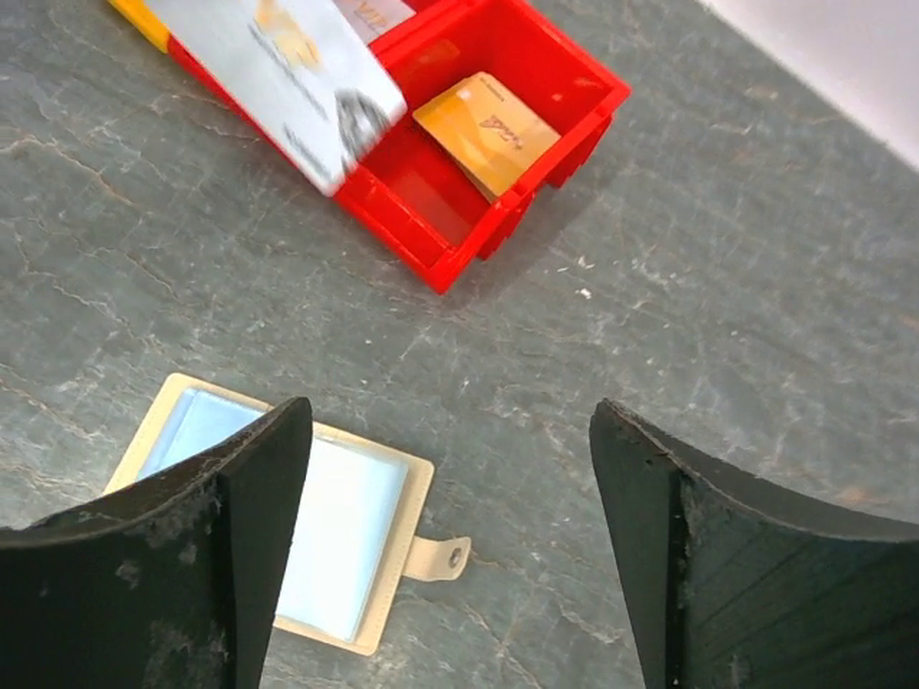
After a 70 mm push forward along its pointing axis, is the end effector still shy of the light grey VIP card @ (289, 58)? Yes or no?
yes
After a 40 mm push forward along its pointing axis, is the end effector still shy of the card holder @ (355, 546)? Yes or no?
no
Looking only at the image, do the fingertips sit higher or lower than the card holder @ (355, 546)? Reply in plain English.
The fingertips are higher in the image.
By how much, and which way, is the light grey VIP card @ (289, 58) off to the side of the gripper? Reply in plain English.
The side offset from the fingertips to the light grey VIP card @ (289, 58) works out to 5.9 cm to the left.
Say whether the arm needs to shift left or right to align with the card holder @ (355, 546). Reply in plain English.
The card holder @ (355, 546) lies to the gripper's left.
